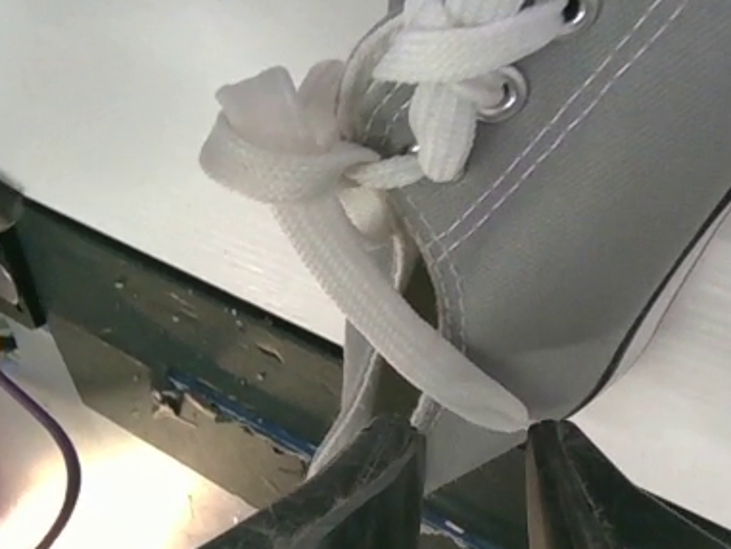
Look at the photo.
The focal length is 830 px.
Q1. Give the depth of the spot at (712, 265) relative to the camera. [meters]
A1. I'd say 0.177 meters.

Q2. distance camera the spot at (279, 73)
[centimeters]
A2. The depth is 13.4 centimeters.

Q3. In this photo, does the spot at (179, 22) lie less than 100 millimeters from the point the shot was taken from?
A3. no

